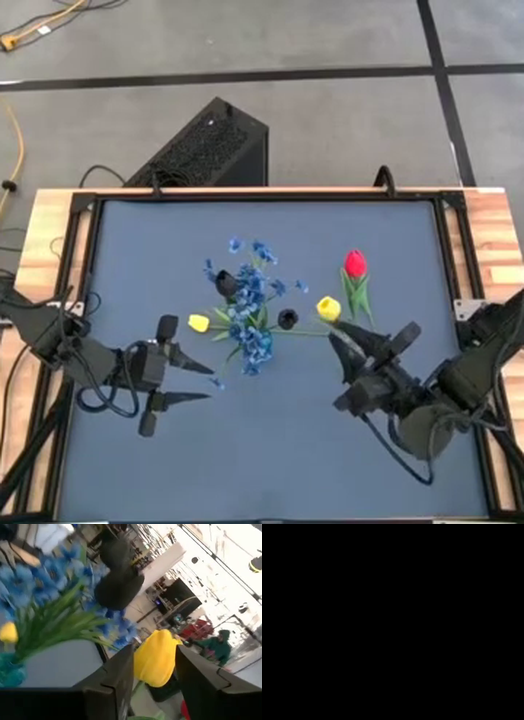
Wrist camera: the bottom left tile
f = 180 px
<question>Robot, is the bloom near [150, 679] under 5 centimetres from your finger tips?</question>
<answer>yes</answer>
